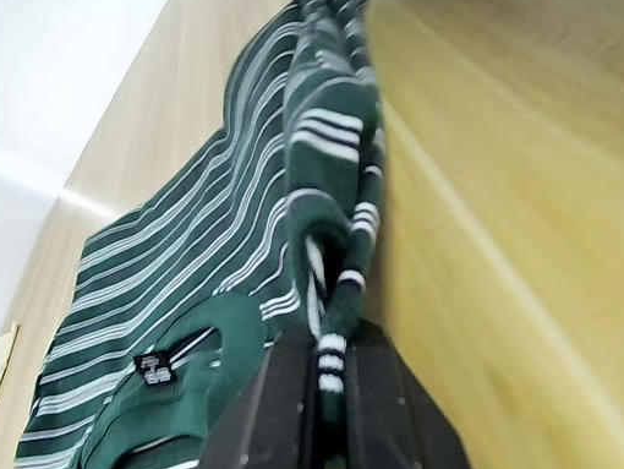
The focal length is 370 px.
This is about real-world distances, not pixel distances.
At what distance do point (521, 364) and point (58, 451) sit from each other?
0.264 meters

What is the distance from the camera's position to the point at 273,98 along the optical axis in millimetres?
210

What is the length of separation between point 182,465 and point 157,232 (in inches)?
6.67

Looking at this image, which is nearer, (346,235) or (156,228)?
(346,235)

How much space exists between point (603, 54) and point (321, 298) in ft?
0.337

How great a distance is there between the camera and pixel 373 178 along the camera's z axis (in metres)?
0.129

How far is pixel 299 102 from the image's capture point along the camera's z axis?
0.137m

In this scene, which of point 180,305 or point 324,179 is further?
point 180,305

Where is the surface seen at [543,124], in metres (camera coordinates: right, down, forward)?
(0.066, -0.031, 0.108)

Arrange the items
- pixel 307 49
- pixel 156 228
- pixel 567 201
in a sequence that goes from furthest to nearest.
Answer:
pixel 156 228 > pixel 307 49 > pixel 567 201

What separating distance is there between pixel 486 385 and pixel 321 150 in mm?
78

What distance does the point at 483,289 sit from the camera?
0.097 metres

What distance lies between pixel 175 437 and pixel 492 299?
0.135 m

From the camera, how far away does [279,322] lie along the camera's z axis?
0.400 feet

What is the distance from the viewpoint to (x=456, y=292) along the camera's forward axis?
10.1 centimetres

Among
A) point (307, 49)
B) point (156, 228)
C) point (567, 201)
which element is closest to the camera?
point (567, 201)

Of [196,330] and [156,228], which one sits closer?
[196,330]

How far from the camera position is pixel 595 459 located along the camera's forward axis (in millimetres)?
66

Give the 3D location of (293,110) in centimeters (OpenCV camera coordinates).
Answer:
(-0.7, -4.3, 13.8)

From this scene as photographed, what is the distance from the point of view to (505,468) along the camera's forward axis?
0.075 metres

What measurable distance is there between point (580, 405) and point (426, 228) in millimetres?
62

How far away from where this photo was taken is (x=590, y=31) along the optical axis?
112 mm

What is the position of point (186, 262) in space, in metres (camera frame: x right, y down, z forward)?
(-0.072, 0.017, 0.213)
